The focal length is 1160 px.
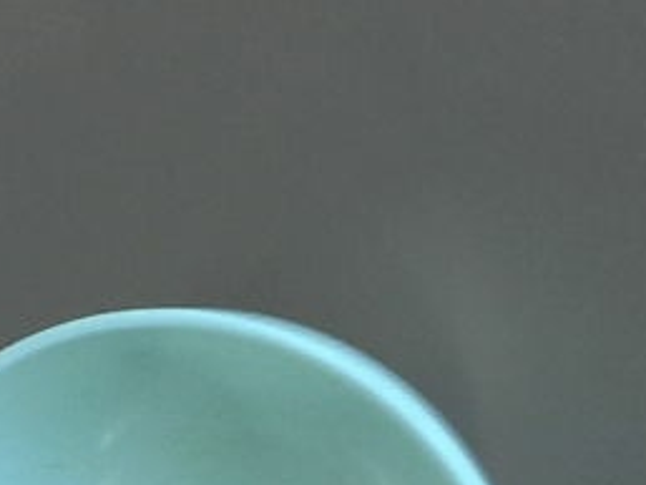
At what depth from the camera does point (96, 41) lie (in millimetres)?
255

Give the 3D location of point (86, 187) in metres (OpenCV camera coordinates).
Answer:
(-0.053, -0.013, 0.261)

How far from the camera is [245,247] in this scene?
0.251 meters

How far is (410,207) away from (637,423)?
61 mm

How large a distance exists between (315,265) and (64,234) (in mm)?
60

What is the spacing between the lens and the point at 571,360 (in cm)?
23.2

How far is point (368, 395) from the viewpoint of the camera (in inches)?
9.10

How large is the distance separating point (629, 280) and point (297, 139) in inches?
2.88

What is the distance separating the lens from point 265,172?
0.247m

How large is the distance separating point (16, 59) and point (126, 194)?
41 mm

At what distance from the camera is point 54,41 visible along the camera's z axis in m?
0.259

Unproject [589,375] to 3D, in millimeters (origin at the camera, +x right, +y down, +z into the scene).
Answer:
(53, 26, 231)

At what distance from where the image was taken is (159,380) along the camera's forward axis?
0.239 m

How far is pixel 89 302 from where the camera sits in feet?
0.873

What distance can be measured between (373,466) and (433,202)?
0.054 metres

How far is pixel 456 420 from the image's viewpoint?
24.2 centimetres

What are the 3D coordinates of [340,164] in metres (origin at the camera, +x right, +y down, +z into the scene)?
(0.004, -0.016, 0.241)

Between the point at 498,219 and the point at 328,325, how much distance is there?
0.044m
